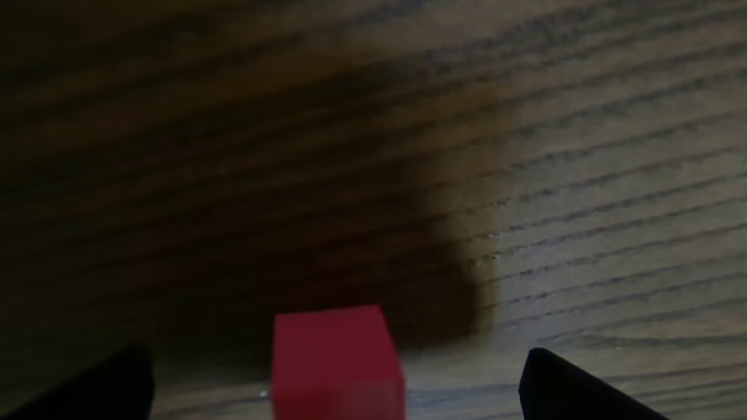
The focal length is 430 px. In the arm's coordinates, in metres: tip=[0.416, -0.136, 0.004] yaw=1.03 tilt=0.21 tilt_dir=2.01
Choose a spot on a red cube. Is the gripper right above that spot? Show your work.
Red cube: at (338, 381)
Where the gripper would land: (333, 372)
Gap right in the picture ≈ -0.001 m
Gap up in the picture ≈ 0.010 m (as if seen from straight overhead; perspective puts the point's pixel below the landing spot)
Picture right, in the arm's axes = (cos(yaw), sin(yaw)) = (cos(1.03), sin(1.03)) = (0.515, 0.857)
Picture up, in the arm's axes = (-sin(yaw), cos(yaw)) = (-0.857, 0.515)
Move = gap right × picture right + gap up × picture up = -0.001 × (0.515, 0.857) + 0.010 × (-0.857, 0.515) = (-0.009, 0.004) m
Target = tip + move = (0.416, -0.136) + (-0.009, 0.004) = (0.407, -0.132) m
Distance to move = √((-0.009)² + 0.004²) = 0.010 m
Lined up (within 0.02 m)? 0.010 < 0.02, so yes
